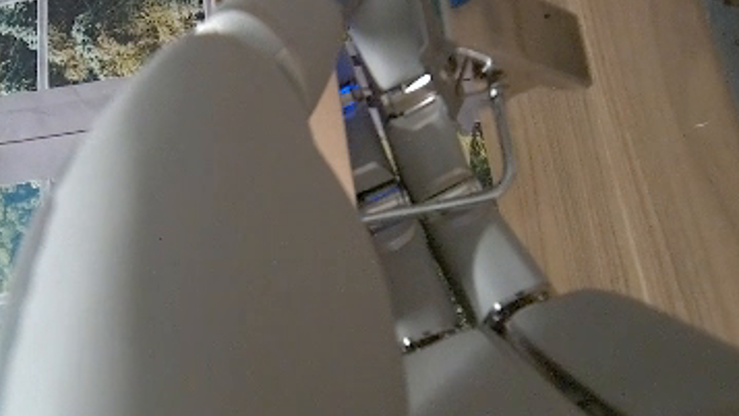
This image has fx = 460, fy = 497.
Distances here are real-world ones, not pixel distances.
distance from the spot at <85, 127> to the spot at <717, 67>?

Approximately 0.516 meters.

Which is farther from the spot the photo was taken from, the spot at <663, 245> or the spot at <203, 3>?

The spot at <203, 3>.

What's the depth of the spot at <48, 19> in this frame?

Approximately 0.491 meters.

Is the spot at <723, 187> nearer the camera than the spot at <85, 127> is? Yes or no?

Yes.

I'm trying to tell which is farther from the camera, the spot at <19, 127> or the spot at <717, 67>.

The spot at <19, 127>.

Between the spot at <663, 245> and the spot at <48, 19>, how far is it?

Approximately 0.617 meters.

